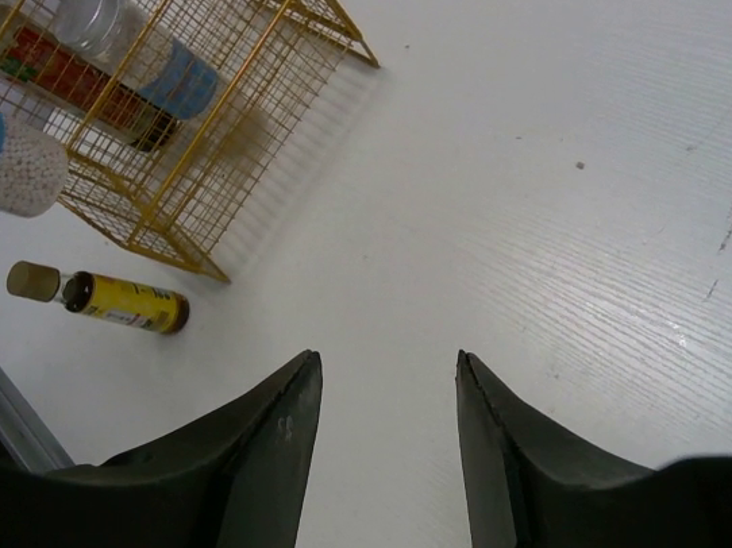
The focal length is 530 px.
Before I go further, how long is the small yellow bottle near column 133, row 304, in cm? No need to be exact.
15 centimetres.
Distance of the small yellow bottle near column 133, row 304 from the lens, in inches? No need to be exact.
19 inches.
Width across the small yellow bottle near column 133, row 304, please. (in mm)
36 millimetres.
